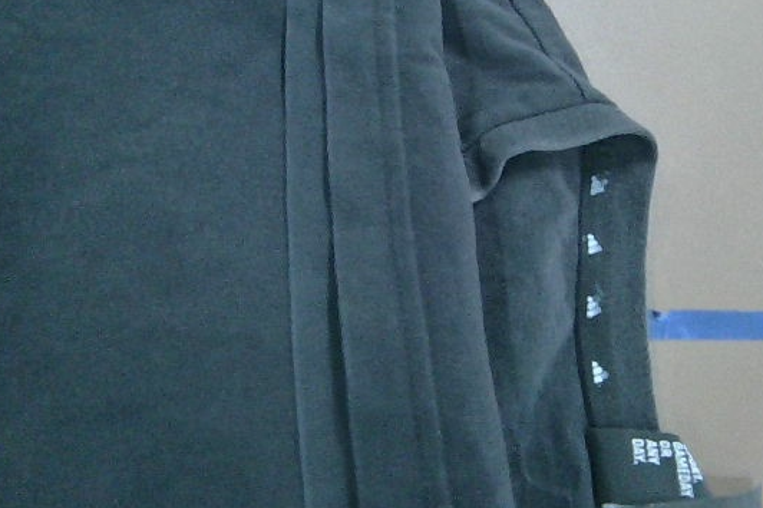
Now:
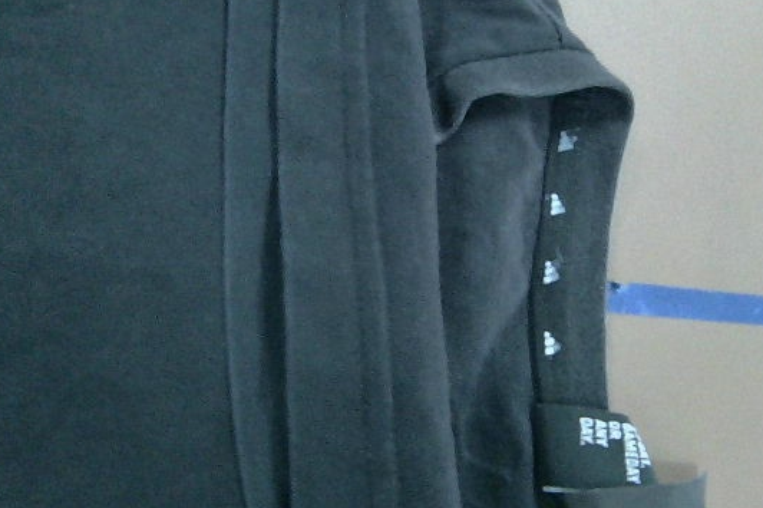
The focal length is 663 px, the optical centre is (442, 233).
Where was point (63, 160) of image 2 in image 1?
[168, 247]
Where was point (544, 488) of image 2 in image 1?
[603, 506]
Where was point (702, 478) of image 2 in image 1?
[757, 489]
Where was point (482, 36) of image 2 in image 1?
[511, 100]
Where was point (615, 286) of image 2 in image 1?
[656, 314]
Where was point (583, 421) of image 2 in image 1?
[634, 442]
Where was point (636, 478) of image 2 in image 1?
[689, 492]
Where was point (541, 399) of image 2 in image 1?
[594, 424]
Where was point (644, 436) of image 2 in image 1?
[696, 453]
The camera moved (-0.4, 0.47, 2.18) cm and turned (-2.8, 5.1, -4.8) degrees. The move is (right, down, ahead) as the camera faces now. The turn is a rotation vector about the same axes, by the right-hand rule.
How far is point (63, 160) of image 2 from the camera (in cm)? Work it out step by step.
Match in image 1: (168, 247)
Lens distortion: small
With the camera's turn undone = (168, 247) rotated by (2.8, -5.1, 4.8) degrees = (97, 188)
Parallax in x = 97 - 63 = 34 px
Pixels from centre = 97 - 442 = -345 px
Depth = (focal length * move right - pixels from centre * move ahead) / parallax = (663 * (-0.4) - (-345) * 2.18) / 34 = (-265.2 - (-752.1)) / 34 = 486.9 / 34 = 14.3 cm
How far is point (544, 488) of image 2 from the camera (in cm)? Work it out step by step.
Match in image 1: (603, 506)
Lens distortion: small
With the camera's turn undone = (603, 506) rotated by (2.8, -5.1, 4.8) degrees = (518, 474)
Parallax in x = 518 - 544 = -26 px
Pixels from centre = 518 - 442 = 76 px
Depth = (focal length * move right - pixels from centre * move ahead) / parallax = (663 * (-0.4) - 76 * 2.18) / (-26) = (-265.2 - 165.68) / (-26) = -430.88 / (-26) = 16.6 cm
